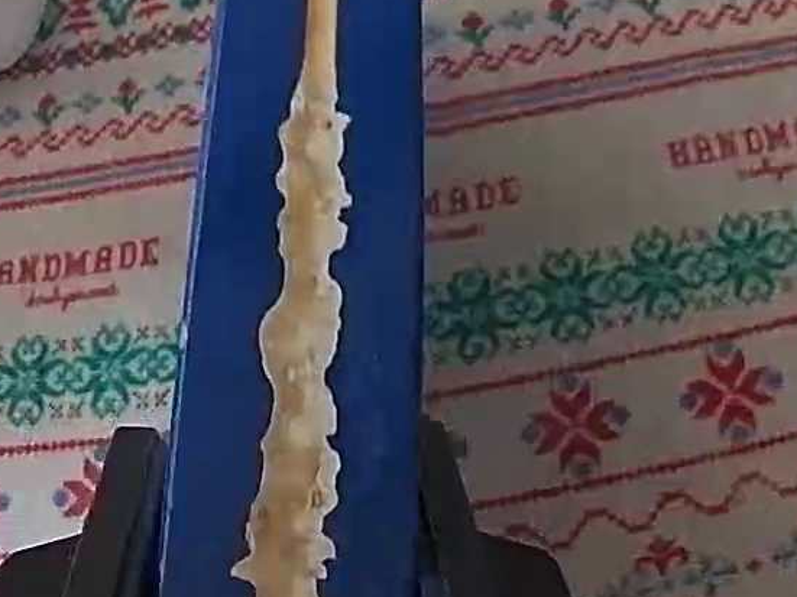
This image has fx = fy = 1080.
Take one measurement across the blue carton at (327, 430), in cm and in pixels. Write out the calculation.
Physical size ≈ 1.9 cm
Edges: (172, 419), (414, 437)
Apparent size = √((414 − 172)² + (437 − 419)²) = 243 px
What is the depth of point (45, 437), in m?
0.200
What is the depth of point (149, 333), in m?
0.207
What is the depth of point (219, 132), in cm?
9.9
